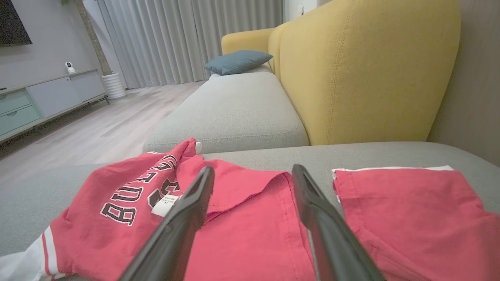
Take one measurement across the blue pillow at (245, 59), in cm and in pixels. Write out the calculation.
Real size ≈ 52.3 cm
Endpoints: (209, 70), (268, 53)
Size in pixels = √((268 − 209)² + (70 − 53)²) = 61 px
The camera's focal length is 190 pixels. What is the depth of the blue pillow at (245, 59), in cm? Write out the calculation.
Depth = focal length × real size / size in pixels = 190 × 52.3 / 61 = 162.9 cm
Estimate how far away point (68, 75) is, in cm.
209.3
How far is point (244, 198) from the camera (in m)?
0.28
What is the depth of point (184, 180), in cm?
33.4
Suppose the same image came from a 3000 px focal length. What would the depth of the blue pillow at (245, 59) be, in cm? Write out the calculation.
Depth = focal length × real size / size in pixels = 3000 × 52.3 / 61 = 2572.1 cm
